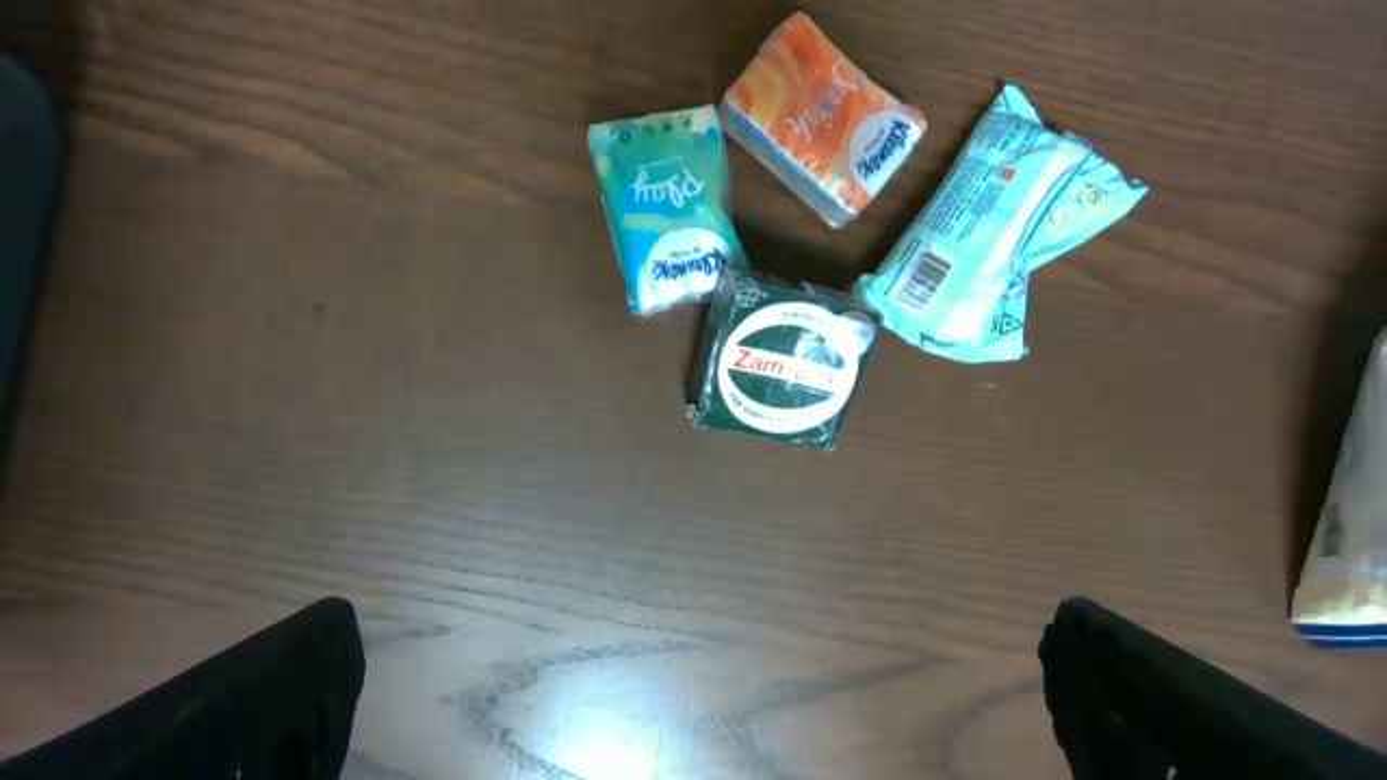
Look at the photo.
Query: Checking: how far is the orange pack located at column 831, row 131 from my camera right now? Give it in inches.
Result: About 11.2 in.
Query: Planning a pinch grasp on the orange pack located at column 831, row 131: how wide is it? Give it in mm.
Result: I'd put it at 72 mm.
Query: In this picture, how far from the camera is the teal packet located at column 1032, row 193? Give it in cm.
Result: I'd say 28.9 cm.
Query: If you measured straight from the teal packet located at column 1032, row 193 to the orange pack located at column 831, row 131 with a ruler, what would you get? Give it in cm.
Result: That's roughly 8.8 cm.
